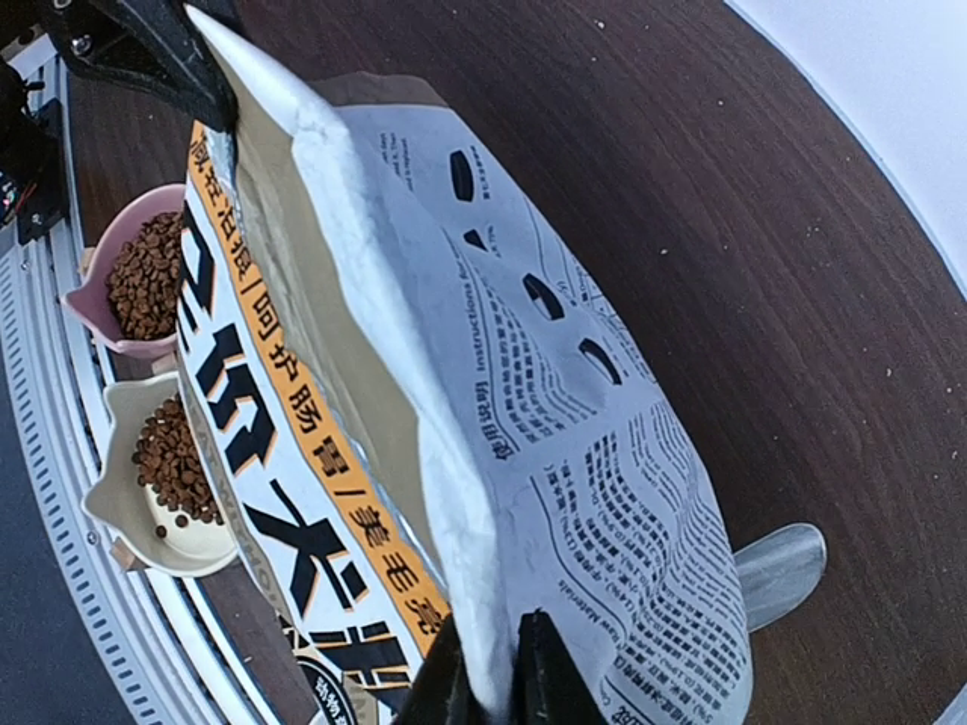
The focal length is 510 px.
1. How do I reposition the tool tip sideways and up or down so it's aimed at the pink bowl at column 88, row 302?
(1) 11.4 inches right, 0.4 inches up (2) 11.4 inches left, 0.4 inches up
2
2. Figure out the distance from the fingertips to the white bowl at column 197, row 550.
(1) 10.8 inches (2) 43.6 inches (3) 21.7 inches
1
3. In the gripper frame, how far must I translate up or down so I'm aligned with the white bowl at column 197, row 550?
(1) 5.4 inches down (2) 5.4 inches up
1
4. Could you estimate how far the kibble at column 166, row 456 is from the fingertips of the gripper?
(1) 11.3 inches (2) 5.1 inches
1
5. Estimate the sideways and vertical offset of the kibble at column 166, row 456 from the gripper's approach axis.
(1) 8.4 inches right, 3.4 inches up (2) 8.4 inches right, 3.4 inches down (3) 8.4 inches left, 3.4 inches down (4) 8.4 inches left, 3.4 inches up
3
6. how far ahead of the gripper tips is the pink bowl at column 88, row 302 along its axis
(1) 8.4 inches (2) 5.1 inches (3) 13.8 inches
1
